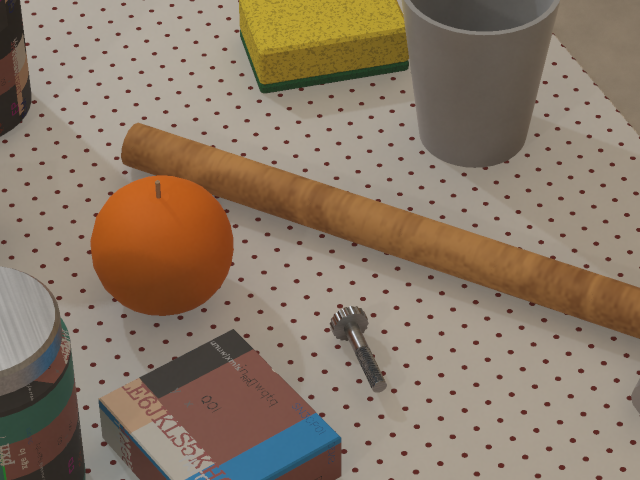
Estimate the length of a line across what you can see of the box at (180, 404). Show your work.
True size ≈ 10.0 cm
Edges: (99, 404), (308, 404)
Apparent size = 308 - 99 = 209 px
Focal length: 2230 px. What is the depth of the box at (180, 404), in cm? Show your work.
Distance = focal length * true size / apparent size = 2230 * 10.0 / 209 = 106.7 cm
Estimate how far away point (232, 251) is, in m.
1.138
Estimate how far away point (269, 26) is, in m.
1.276
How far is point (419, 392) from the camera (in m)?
1.111
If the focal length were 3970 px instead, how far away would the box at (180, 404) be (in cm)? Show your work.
Distance = focal length * true size / apparent size = 3970 * 10.0 / 209 = 190.0 cm
